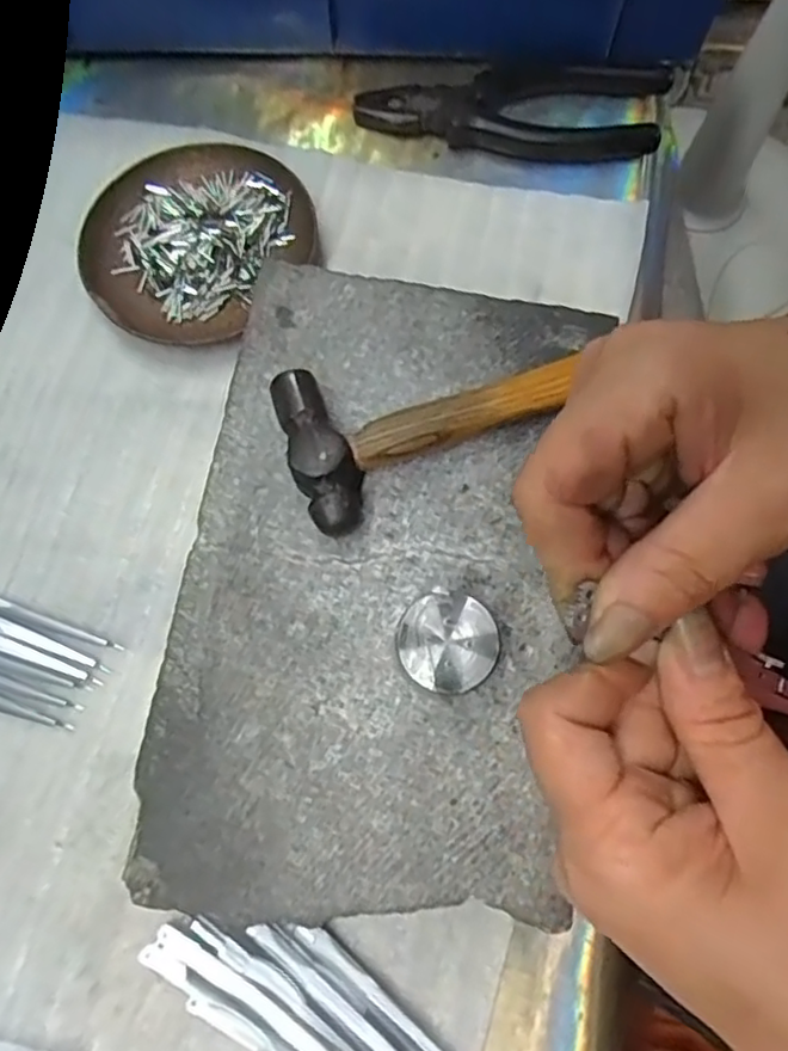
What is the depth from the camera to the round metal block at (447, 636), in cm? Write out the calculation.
Edge pixels: (445, 591), (445, 695)
Physical size across the line of sight ≈ 3.6 cm
Apparent size = 695 − 591 = 104 px
Focal length ≈ 720 px
Distance from the camera = focal length × physical size / apparent size = 720 × 3.6 / 104 = 24.9 cm
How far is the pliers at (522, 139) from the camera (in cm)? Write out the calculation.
Edge pixels: (358, 125), (658, 125)
Physical size across the line of sight ≈ 16.0 cm
Apparent size = 658 − 358 = 300 px
Distance from the camera = focal length × physical size / apparent size = 720 × 16.0 / 300 = 38.4 cm
